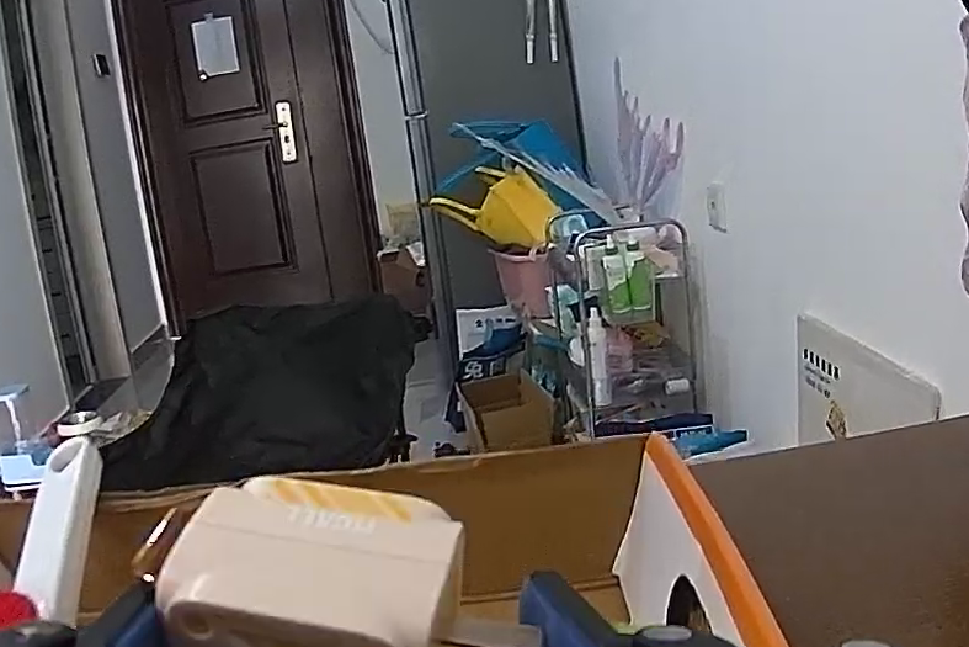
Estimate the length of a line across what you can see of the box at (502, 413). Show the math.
True size ≈ 22.4 cm
Edge pixels: (464, 418), (553, 407)
Size in pixels = sqrt((553 - 464)^2 + (418 - 407)^2) = 90 px
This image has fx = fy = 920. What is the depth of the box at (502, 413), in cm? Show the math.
Depth = focal length * true size / size in pixels = 920 * 22.4 / 90 = 229.0 cm
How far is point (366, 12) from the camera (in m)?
4.321
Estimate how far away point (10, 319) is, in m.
3.038
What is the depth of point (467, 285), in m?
2.933
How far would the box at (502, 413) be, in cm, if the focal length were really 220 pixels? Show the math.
Depth = focal length * true size / size in pixels = 220 * 22.4 / 90 = 54.8 cm
